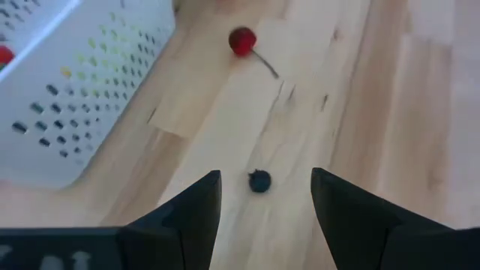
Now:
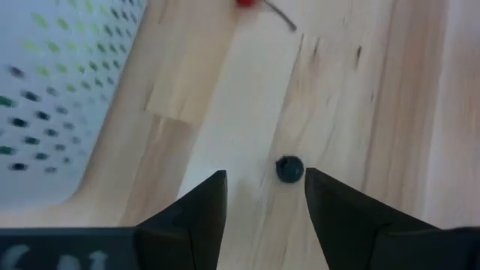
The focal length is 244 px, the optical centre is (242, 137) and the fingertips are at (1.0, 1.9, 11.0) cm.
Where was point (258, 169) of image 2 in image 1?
[234, 180]
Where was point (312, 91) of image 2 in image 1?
[286, 123]
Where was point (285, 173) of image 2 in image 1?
[256, 184]
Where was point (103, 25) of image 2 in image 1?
[129, 54]
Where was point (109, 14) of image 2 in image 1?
[136, 47]
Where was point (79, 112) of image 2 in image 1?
[96, 113]
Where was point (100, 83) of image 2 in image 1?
[117, 95]
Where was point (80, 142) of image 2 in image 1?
[90, 138]
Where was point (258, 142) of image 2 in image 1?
[237, 158]
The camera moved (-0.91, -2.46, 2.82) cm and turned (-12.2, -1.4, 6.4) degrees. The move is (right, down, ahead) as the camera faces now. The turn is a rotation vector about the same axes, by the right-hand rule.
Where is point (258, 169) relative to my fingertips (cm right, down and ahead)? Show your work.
Match in image 1: (234, 180)
Lens distortion: small
Without the rotation = (234, 180) rotated by (12.2, 1.4, -6.4) degrees = (242, 128)
Disparity in y = 128 - 169 = -41 px
Pixels from centre = 128 - 137 = -9 px
Depth = (focal length * move down - pixels from centre * move ahead) / disparity = (244 * (-2.46) - (-9) * 2.82) / (-41) = (-600.24 - (-25.38)) / (-41) = -574.86 / (-41) = 14.0 cm
Right of the camera = (x - centre x) * depth / focal length = (258 - 242) * 14.0 / 244 = 0.9 cm
Down from the camera = (y - centre y) * depth / focal length = (169 - 137) * 14.0 / 244 = 1.8 cm
From the fingertips = (right, down, depth) - fingertips = (0.9, 1.8, 14.0) - (1.0, 1.9, 11.0) = (-0.1, -0.1, 3.0) cm
Between the fingers? no
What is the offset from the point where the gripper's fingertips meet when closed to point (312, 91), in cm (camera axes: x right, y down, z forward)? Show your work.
Match in image 1: (286, 123)
Lens distortion: small
Without the rotation = (286, 123) rotated by (12.2, 1.4, -6.4) degrees = (289, 64)
Disparity in y = 64 - 91 = -27 px
Pixels from centre = 64 - 137 = -73 px
Depth = (focal length * move down - pixels from centre * move ahead) / disparity = (244 * (-2.46) - (-73) * 2.82) / (-27) = (-600.24 - (-205.86)) / (-27) = -394.38 / (-27) = 14.6 cm
Right of the camera = (x - centre x) * depth / focal length = (312 - 242) * 14.6 / 244 = 4.2 cm
Down from the camera = (y - centre y) * depth / focal length = (91 - 137) * 14.6 / 244 = -2.8 cm
From the fingertips = (right, down, depth) - fingertips = (4.2, -2.8, 14.6) - (1.0, 1.9, 11.0) = (3.2, -4.7, 3.6) cm
Between the fingers? no
